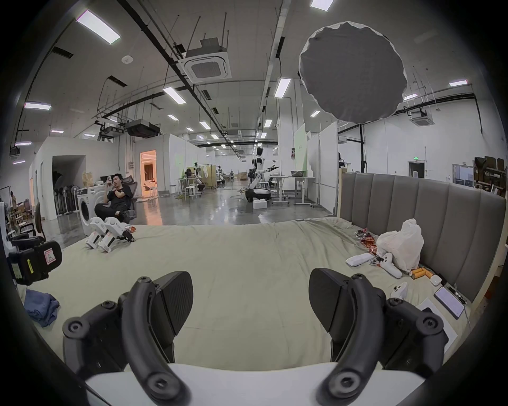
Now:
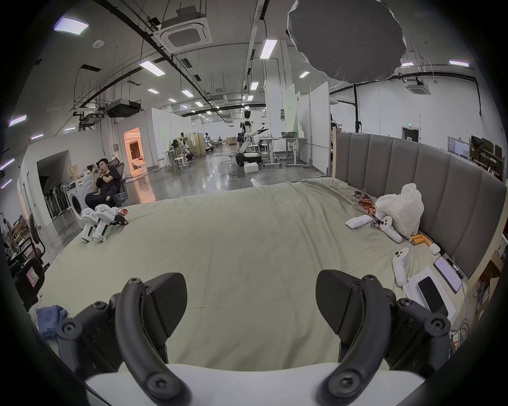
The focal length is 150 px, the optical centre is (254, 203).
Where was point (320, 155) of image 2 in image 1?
[328, 194]
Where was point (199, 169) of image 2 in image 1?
[209, 201]
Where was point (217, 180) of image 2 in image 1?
[225, 213]
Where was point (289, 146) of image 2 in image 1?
[298, 185]
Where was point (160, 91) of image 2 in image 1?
[180, 119]
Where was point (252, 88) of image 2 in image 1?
[266, 126]
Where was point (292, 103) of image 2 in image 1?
[303, 142]
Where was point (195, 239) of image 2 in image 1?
[199, 267]
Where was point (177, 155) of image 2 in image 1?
[189, 183]
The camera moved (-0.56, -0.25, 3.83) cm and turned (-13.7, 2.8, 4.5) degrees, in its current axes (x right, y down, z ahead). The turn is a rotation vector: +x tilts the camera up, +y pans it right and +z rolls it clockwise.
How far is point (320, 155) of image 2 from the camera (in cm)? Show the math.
Match in image 1: (328, 194)
Lens distortion: too large to triangulate
Depth ≈ 276.2 cm
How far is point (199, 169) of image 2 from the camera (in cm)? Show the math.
Match in image 1: (209, 201)
Lens distortion: small
With the camera's turn undone = (209, 201) rotated by (13.7, -2.8, -4.5) degrees = (198, 168)
Parallax in x = 198 - 199 = -1 px, too small to triangulate
Depth ≈ 443.6 cm
